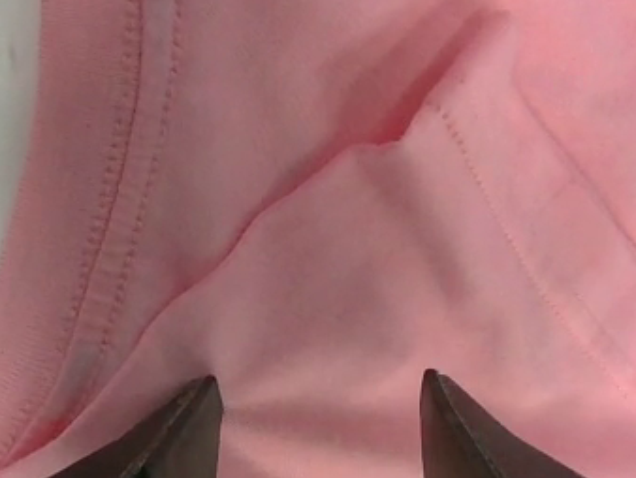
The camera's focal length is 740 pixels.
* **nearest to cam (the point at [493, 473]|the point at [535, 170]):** the point at [493, 473]
